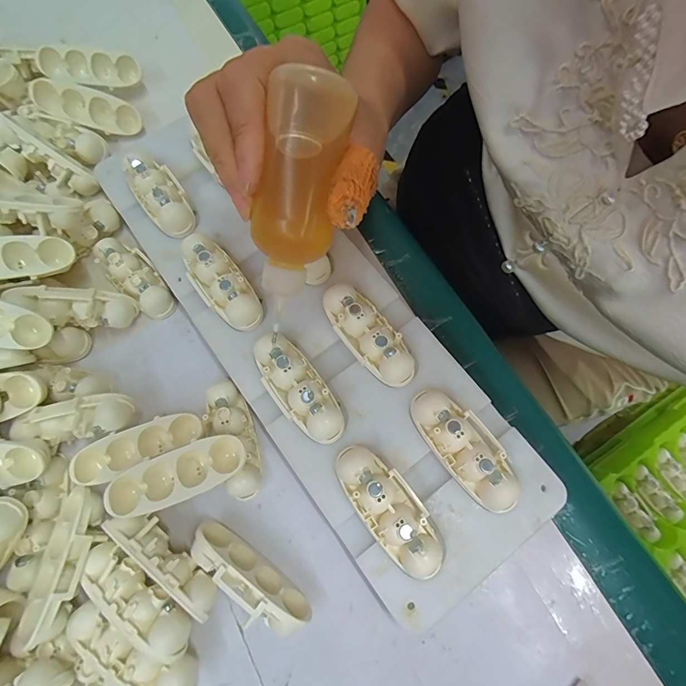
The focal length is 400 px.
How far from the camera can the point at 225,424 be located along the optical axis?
20.9 centimetres

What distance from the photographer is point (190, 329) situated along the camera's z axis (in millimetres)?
240

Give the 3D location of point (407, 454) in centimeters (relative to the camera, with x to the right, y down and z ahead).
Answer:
(3.1, 5.4, 19.6)

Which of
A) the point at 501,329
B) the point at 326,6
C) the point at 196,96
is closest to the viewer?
the point at 196,96

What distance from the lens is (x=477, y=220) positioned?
0.313 meters

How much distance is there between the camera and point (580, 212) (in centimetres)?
23.8

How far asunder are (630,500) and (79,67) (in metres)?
0.600

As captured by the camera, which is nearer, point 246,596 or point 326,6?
point 246,596

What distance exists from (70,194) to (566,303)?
0.347 metres

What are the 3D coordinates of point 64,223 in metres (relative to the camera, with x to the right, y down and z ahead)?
(-0.152, -0.066, 0.221)

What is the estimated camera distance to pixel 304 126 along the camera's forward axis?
0.150 meters

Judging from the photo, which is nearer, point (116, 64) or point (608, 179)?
point (608, 179)

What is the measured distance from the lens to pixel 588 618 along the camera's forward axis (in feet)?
0.623

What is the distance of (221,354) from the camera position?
21.5cm

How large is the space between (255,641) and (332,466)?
0.088 meters

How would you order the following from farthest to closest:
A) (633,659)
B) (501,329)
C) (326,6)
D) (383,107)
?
(326,6), (501,329), (383,107), (633,659)

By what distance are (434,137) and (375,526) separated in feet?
1.112

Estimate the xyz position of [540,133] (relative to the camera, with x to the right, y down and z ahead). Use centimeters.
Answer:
(11.4, -12.1, 23.3)

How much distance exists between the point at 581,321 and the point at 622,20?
6.80 inches

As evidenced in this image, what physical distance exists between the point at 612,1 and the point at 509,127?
69mm

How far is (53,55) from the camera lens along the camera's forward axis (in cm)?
27.3

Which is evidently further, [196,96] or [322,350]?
[322,350]

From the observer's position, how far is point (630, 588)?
0.192 metres
